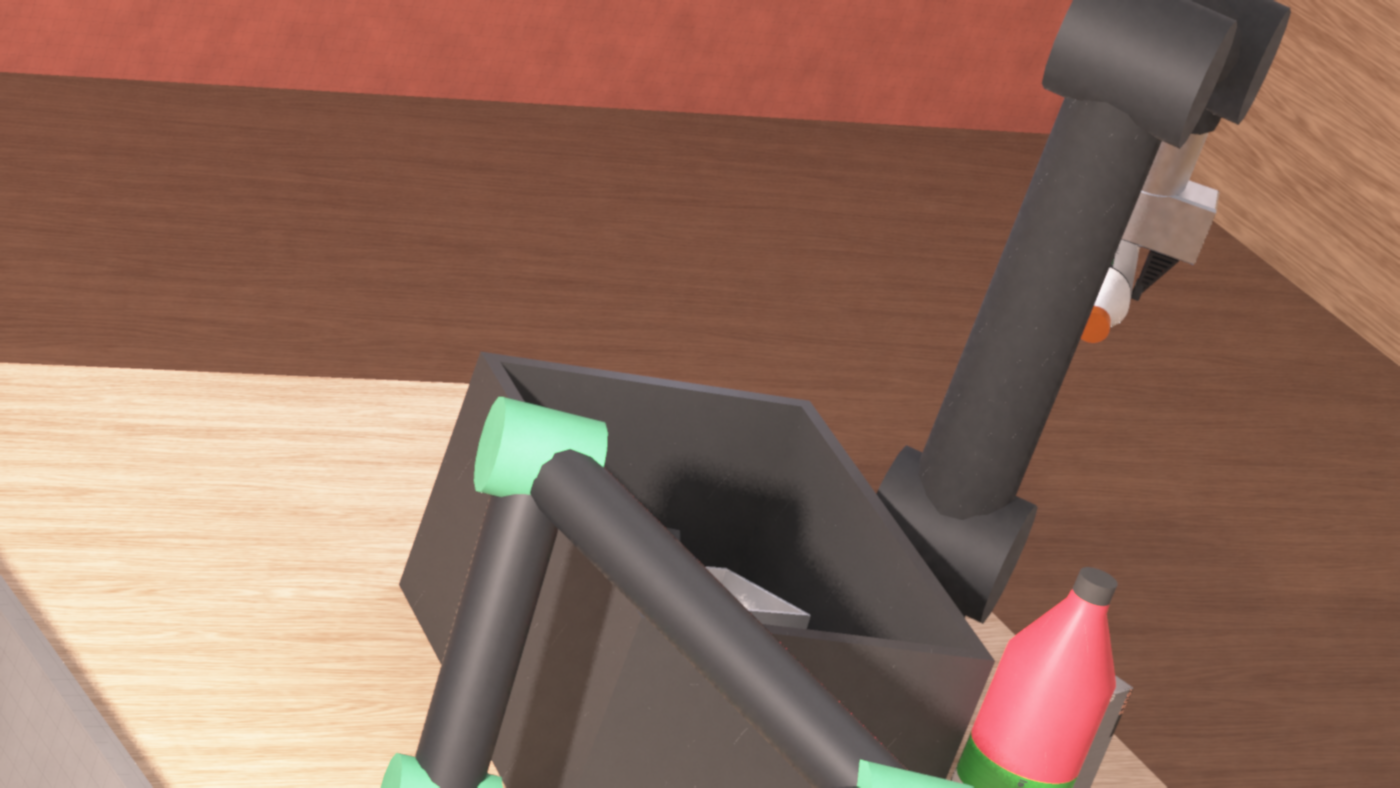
I'd like the distance from the camera to the bottle at [1046, 696]. Measure in meters. Tell me briefly. Answer: Looks like 3.35 m.
Estimate, in the real 3D scene, the distance from the surface at [611, 711] to the bottle at [1046, 696]. Measure in meters. Answer in a sentence. Answer: I'd say 0.33 m.
What's the distance to the surface at [510, 767] from the camera position? Measure in meters. Answer in a sentence. Answer: I'd estimate 3.42 m.
What's the camera's distance to the surface at [429, 508]? Measure in meters. Tell me briefly. Answer: About 3.63 m.
